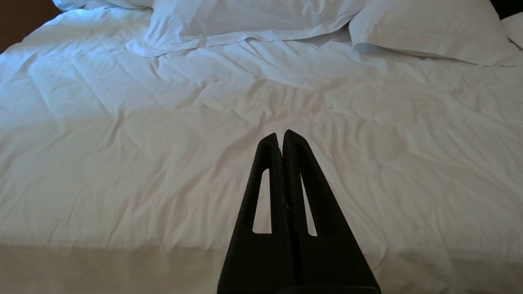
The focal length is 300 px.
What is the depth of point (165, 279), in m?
0.495
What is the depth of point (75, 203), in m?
0.489
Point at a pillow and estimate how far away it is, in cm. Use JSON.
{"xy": [432, 20], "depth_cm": 76.6}
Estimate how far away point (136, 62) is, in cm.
83.4
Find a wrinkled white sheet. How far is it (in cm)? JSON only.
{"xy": [109, 134], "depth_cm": 60.3}
